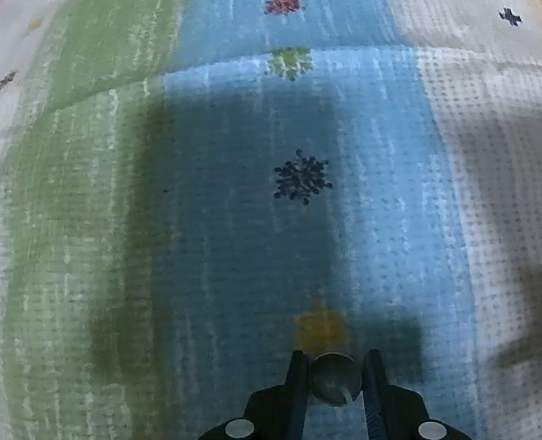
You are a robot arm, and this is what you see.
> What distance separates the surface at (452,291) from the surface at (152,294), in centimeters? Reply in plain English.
The surface at (452,291) and the surface at (152,294) sit about 11.1 cm from each other.
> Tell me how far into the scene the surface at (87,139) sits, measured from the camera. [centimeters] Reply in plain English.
The distance between the lens and the surface at (87,139) is 15.4 cm.
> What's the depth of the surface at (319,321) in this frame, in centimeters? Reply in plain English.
Looking through the camera, the surface at (319,321) is about 12.1 cm away.
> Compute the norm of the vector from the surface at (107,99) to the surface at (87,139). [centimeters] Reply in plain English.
A string stretched from the surface at (107,99) to the surface at (87,139) would measure 2.3 cm.
